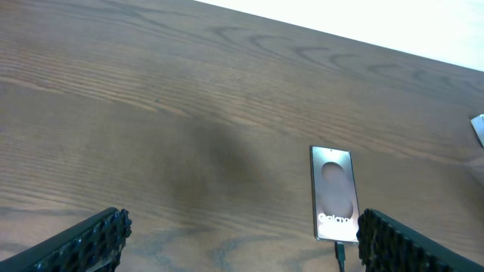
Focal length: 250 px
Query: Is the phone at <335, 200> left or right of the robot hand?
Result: Right
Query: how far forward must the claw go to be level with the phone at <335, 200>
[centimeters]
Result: About 24.5cm
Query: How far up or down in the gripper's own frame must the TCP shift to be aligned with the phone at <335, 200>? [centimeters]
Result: Down: 20.1cm
